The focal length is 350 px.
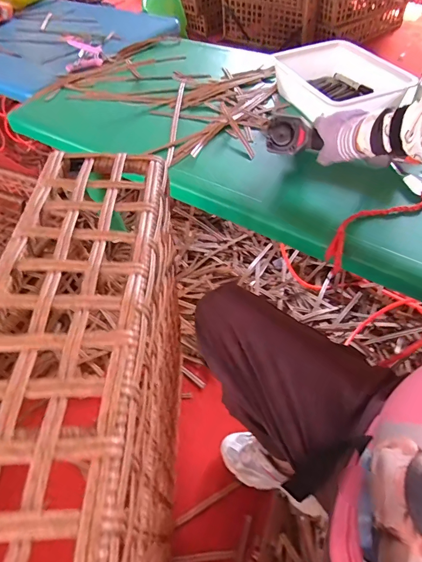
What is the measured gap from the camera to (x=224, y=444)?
2.583 feet

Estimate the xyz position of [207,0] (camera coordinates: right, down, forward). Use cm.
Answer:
(-1.6, -172.9, 202.2)

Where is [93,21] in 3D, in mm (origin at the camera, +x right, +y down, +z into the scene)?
(-386, -866, 1128)

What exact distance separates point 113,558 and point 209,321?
0.333m

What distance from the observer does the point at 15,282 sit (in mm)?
323

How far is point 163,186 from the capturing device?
1.365ft

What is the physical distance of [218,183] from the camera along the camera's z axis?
0.608 meters

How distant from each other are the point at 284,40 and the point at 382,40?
0.623 meters

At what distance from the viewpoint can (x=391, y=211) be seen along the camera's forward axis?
1.727ft

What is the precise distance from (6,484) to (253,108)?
74.5cm

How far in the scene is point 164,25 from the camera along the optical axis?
3.750 ft

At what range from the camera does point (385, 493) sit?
0.784 ft

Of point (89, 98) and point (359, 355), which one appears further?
point (89, 98)

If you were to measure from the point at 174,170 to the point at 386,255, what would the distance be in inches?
15.49

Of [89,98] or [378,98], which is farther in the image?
[89,98]

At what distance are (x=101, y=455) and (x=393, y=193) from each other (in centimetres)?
53.9

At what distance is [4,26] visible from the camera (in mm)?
1236

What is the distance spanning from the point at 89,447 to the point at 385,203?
0.522m

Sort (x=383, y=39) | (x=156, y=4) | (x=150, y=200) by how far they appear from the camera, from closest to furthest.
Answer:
(x=150, y=200), (x=156, y=4), (x=383, y=39)

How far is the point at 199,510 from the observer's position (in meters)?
0.749

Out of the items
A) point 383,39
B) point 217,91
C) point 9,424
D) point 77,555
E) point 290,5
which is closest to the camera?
point 77,555

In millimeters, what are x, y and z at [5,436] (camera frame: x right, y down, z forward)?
(-128, 96, 242)

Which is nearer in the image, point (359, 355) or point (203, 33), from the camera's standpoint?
point (359, 355)
